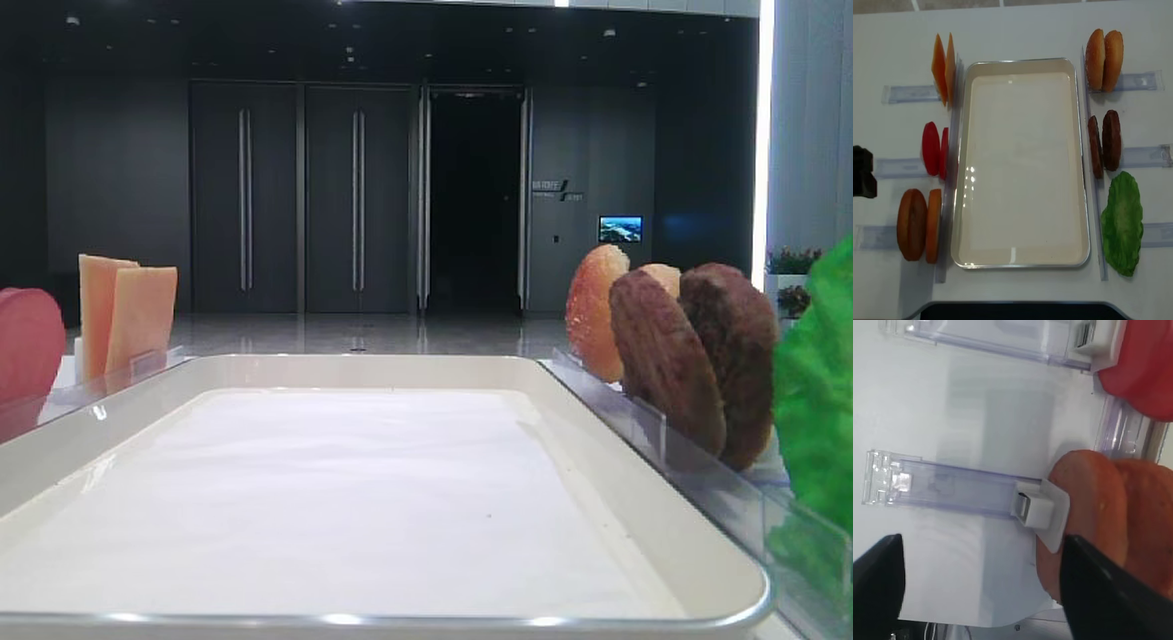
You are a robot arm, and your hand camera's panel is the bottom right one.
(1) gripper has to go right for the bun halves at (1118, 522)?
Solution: Yes.
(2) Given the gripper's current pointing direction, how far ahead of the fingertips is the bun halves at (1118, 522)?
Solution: 4.0 centimetres.
